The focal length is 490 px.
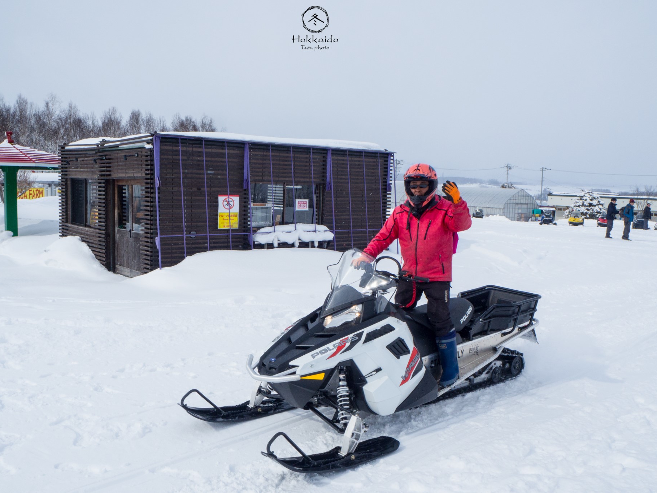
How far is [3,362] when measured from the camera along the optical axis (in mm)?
4405

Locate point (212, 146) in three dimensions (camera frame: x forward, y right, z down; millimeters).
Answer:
(9952, -2344, -2018)

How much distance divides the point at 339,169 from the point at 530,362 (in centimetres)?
762

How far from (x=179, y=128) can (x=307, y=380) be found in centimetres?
6962

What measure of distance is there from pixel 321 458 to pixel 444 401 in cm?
147

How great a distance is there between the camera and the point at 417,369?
357 cm

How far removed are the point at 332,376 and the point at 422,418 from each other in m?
1.07

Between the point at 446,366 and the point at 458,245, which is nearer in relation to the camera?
the point at 446,366

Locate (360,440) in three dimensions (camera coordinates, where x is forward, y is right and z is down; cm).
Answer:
(337, 21, 132)

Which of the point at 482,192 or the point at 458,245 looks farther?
the point at 482,192

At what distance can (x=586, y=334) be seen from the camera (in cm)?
606

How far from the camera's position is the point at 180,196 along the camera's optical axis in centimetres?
969

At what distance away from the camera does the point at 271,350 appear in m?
3.32

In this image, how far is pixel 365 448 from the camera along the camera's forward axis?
323 cm

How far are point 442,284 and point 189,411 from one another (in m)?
2.07

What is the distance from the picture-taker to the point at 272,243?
35.9ft

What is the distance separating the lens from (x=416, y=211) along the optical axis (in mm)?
3836

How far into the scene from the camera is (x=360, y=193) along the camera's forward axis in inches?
488

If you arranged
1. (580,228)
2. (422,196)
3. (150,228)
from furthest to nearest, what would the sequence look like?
(580,228)
(150,228)
(422,196)

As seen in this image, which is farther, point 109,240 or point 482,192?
point 482,192

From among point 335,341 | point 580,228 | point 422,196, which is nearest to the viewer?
point 335,341

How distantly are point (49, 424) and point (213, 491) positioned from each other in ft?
4.74

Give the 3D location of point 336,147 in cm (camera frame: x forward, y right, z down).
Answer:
(1161, 20, -231)
